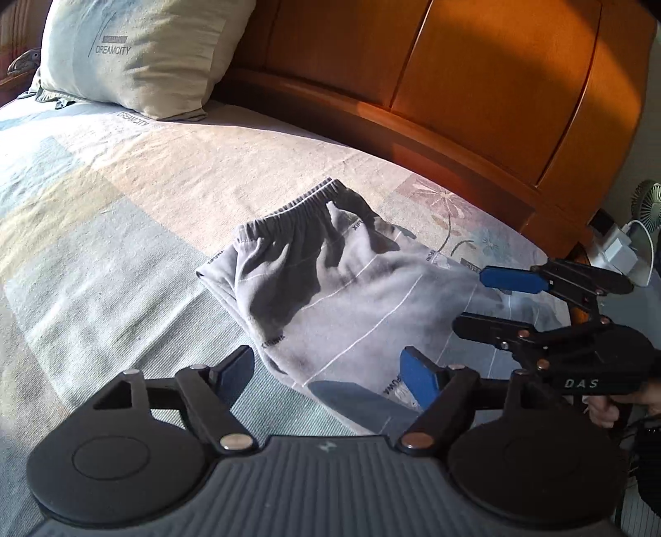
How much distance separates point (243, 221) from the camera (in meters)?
0.301

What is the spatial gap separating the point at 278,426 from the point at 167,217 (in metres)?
0.231

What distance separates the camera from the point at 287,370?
192 mm

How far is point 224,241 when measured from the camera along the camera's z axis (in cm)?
27.9

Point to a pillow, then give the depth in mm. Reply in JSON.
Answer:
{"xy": [136, 54], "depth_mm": 335}

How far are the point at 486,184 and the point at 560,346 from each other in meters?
0.351

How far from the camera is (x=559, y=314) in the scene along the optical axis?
0.309 m

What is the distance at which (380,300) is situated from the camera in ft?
0.776

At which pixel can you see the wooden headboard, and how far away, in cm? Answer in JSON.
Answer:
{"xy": [475, 83], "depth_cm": 34.2}

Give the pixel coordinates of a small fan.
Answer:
(649, 207)

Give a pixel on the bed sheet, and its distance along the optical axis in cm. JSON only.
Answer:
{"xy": [103, 231], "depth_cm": 25.2}

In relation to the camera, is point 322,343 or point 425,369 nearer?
point 425,369

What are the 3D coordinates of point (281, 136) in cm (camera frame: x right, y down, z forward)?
(-7.2, -22.4, 44.4)

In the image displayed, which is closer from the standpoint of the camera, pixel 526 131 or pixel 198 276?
pixel 198 276

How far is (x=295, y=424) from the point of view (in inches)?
7.38

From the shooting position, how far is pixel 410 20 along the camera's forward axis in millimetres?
330

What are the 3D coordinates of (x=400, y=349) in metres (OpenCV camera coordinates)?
(0.052, 0.050, 0.210)

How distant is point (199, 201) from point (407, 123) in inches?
12.73

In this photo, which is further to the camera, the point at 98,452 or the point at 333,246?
the point at 333,246

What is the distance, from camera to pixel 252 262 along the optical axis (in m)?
0.225

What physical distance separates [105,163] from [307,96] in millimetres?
343
